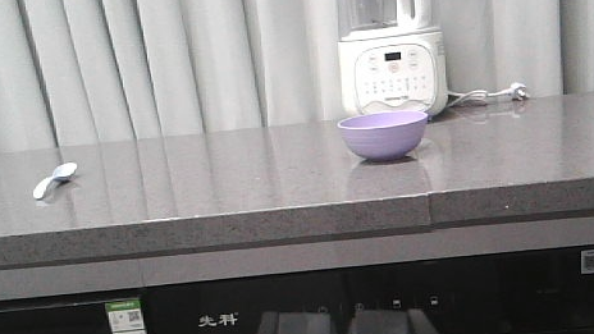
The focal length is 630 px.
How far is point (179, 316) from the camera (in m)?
0.817
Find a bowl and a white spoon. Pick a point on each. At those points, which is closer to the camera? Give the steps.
Bowl: pixel (383, 136), depth ~ 88.7 cm
White spoon: pixel (64, 172), depth ~ 104.4 cm
Depths: 88.7 < 104.4
Closer to the camera: bowl
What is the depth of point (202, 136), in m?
1.353
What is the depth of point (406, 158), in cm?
93.7
